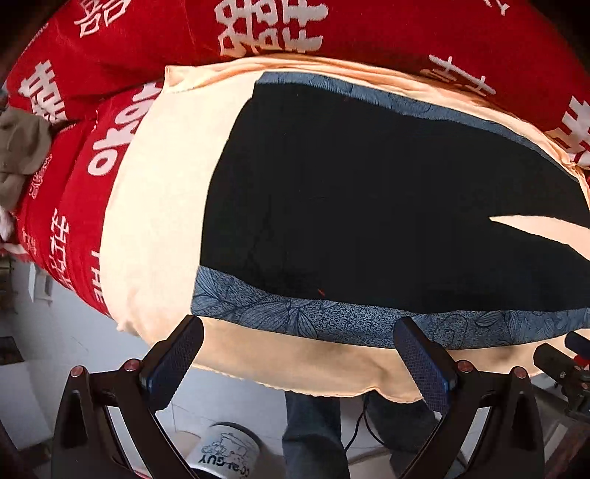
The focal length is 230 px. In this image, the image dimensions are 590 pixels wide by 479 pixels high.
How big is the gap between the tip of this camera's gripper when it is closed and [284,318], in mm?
97

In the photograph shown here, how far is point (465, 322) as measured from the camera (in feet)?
0.646

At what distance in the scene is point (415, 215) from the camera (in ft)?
0.751

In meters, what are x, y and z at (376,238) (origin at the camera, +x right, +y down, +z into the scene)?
(0.083, -0.012, 0.224)

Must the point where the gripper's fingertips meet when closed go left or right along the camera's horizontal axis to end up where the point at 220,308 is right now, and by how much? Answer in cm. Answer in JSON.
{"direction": "left", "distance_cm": 7.8}

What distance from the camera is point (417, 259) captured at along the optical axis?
21.7 centimetres

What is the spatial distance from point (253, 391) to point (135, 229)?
29.07 inches

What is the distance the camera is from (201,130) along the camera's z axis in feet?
0.947

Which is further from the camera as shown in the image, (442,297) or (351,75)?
(351,75)

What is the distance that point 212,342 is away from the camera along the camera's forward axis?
0.237 meters

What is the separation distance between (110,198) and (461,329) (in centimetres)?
53.6

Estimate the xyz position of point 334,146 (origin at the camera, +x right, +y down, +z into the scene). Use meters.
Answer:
(0.045, -0.123, 0.249)

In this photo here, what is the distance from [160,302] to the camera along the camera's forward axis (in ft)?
0.811

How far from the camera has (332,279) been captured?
0.721 feet

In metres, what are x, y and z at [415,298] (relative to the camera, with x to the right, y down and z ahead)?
(0.121, 0.049, 0.206)

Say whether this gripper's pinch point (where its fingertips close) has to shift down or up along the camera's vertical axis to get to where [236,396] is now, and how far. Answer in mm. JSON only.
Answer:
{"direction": "down", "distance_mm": 537}

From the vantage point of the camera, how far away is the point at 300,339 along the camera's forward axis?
0.220 meters

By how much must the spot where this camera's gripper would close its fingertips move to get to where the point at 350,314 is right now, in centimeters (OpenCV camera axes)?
(5.4, 2.9, 8.3)

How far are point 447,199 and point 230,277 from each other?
273 millimetres

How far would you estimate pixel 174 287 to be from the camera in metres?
0.244

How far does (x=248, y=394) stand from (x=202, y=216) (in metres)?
0.766

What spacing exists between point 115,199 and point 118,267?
0.378 ft

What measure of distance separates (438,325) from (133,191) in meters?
0.446
